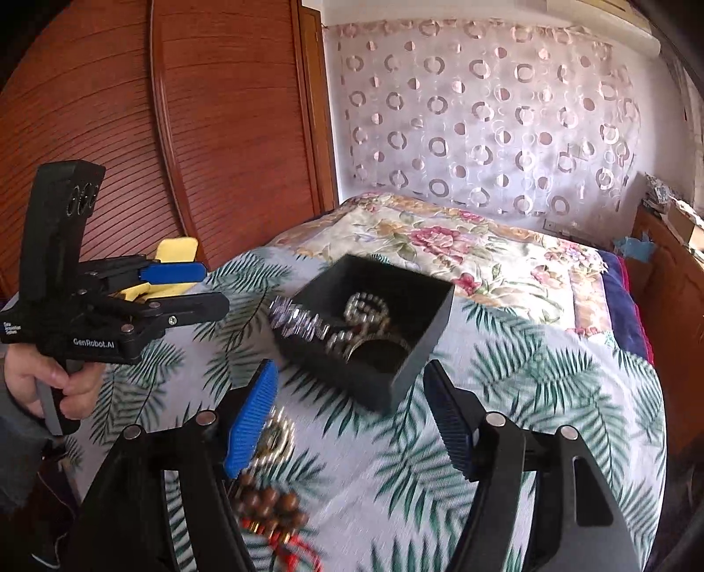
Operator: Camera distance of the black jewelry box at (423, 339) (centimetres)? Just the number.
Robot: 19.8
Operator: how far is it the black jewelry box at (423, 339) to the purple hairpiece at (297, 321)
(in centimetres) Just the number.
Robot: 10.0
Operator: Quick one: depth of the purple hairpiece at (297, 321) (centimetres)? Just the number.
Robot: 21.6
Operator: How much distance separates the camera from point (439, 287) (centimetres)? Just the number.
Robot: 24.7
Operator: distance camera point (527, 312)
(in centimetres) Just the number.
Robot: 65.7
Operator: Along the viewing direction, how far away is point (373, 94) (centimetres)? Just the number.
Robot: 163.3
